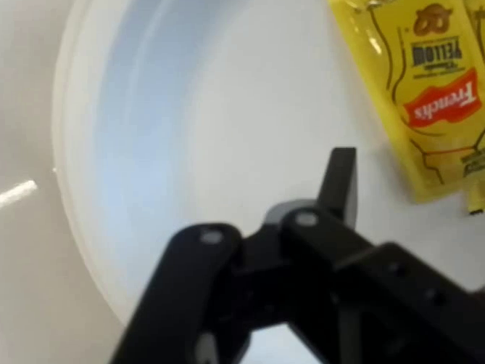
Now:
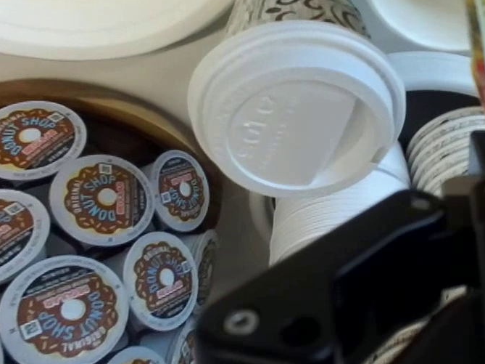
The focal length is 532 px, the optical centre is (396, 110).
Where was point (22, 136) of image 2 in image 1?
out of view
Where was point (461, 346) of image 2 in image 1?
on the gripper
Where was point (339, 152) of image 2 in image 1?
out of view
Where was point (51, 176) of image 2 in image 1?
out of view
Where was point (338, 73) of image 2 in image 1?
out of view
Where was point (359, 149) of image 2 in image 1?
out of view
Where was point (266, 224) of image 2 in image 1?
out of view
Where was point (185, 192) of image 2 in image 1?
out of view
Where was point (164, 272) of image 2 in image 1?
out of view
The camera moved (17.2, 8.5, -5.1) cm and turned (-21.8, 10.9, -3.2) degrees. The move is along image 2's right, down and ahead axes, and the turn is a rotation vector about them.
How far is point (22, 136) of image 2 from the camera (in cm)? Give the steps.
Same point in image 1: out of view, so can't triangulate
Estimated depth: about 27.9 cm
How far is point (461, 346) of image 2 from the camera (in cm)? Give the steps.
Same point in image 1: it moves with the camera, so can't triangulate
Estimated depth: about 8.2 cm
